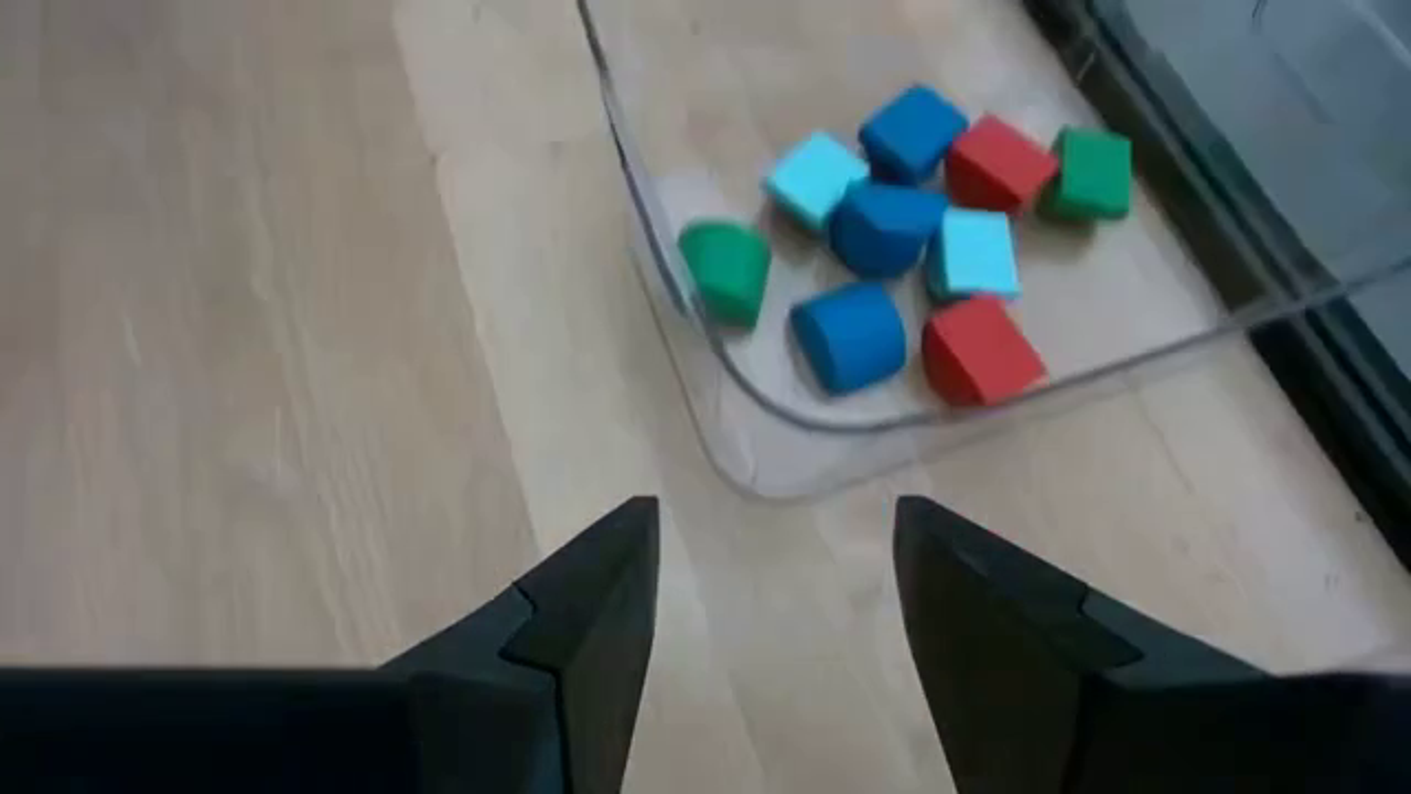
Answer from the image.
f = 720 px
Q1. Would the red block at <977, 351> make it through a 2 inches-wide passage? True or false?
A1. True

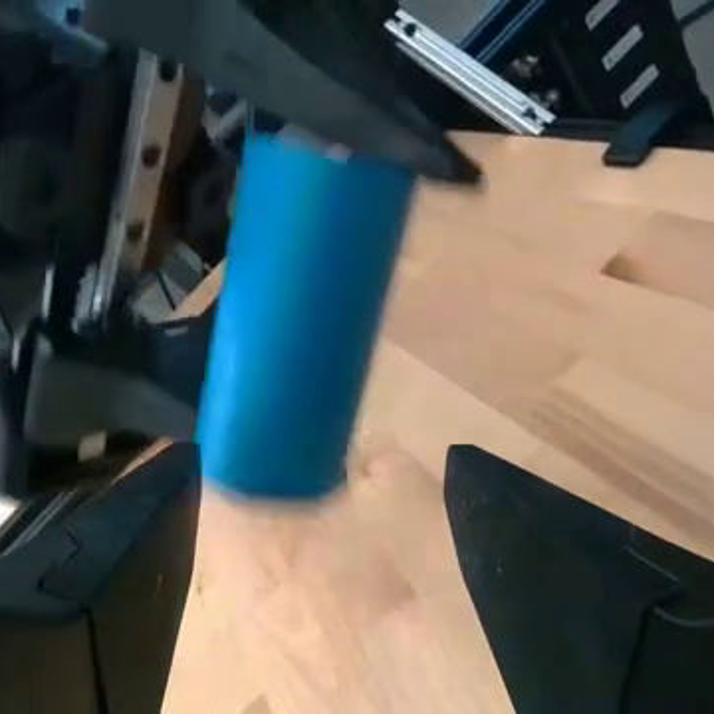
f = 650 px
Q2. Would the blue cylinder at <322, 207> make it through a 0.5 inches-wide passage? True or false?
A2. False

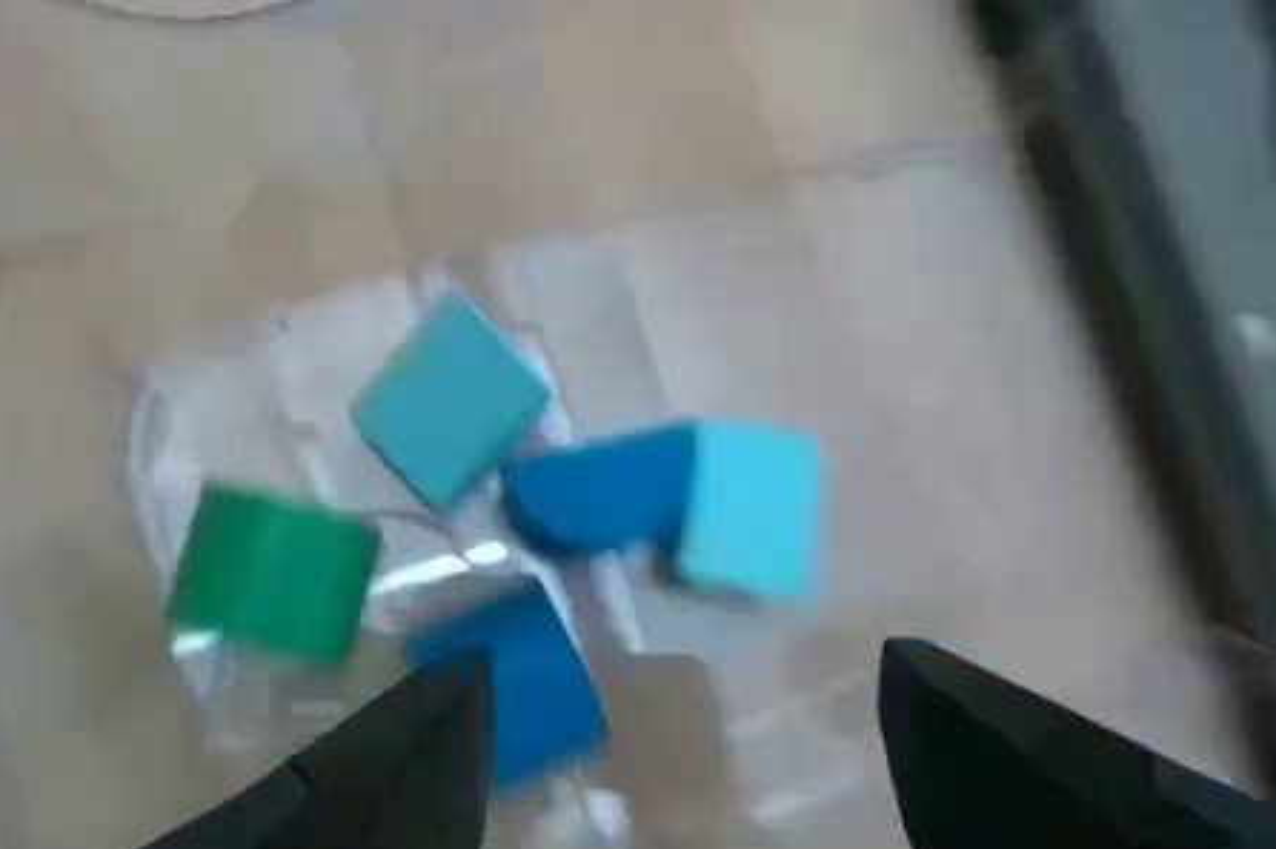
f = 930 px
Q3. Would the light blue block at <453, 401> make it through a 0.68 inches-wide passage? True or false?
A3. False

